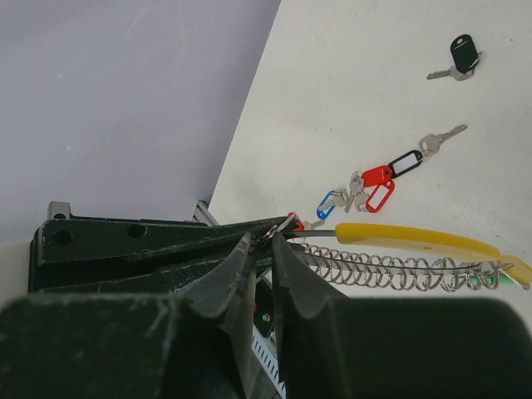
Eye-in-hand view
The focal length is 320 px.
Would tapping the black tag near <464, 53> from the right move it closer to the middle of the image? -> yes
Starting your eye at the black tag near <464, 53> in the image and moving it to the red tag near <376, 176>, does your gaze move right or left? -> left
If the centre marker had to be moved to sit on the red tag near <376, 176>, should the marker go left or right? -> right
